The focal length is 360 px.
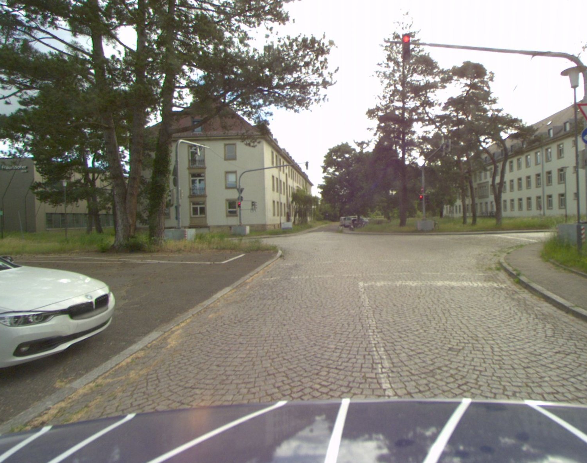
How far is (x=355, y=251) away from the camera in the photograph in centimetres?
1650

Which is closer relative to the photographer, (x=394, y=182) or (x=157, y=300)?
(x=157, y=300)

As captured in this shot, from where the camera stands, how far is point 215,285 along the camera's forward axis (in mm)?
9740

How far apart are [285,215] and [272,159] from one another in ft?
39.4

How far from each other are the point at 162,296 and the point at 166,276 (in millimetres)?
2737

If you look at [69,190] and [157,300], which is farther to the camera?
[69,190]

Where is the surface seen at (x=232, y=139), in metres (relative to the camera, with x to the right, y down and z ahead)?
(-7.13, -11.44, 45.46)

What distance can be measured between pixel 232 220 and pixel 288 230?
7.95 meters

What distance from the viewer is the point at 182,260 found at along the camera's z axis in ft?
49.4

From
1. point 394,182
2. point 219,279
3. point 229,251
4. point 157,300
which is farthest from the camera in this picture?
point 394,182

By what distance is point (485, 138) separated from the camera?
2684 centimetres

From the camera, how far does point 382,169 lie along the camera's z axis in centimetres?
3786

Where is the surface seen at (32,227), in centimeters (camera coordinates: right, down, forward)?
(-3166, -61, 4984)

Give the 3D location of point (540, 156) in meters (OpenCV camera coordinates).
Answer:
(38.08, -11.54, 49.75)

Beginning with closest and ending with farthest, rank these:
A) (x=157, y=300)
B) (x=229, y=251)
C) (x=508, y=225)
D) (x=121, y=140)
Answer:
(x=157, y=300) → (x=229, y=251) → (x=121, y=140) → (x=508, y=225)

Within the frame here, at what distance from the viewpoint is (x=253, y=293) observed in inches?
345

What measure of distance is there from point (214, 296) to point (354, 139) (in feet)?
115

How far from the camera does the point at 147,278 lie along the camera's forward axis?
1106cm

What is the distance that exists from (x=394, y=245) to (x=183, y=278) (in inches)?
473

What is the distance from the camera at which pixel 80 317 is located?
4.60 m

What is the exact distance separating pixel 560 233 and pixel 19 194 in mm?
57694

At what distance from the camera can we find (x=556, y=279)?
7855 mm
